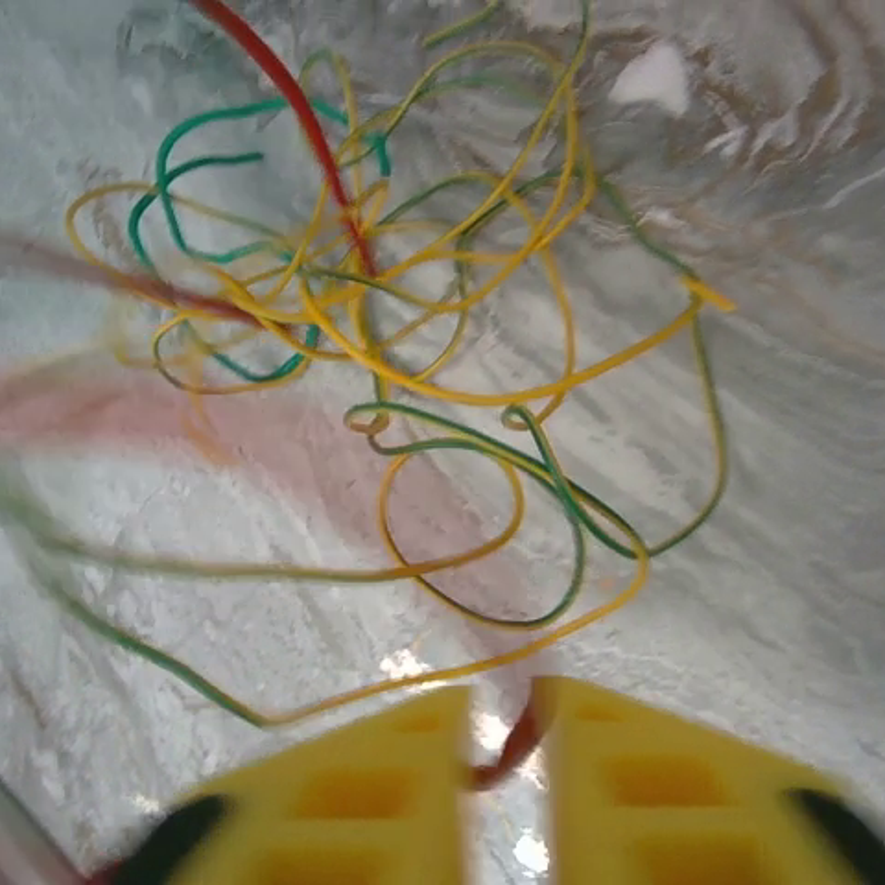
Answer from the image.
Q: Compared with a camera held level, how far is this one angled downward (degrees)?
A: 59 degrees
